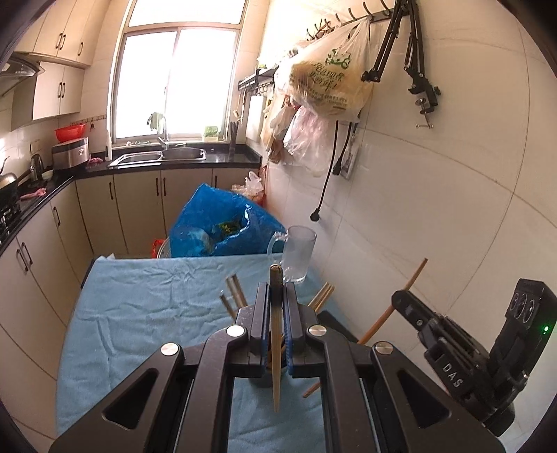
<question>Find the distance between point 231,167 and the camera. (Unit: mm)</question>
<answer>~1422 millimetres</answer>
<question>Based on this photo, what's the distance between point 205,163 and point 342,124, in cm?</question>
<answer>~100.8 centimetres</answer>
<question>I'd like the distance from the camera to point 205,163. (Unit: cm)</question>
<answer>~134.1 centimetres</answer>
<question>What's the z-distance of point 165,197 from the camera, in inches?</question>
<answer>~53.3 inches</answer>
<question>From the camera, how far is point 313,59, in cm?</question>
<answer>~41.4 centimetres</answer>
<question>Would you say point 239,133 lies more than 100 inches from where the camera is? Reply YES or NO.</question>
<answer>NO</answer>
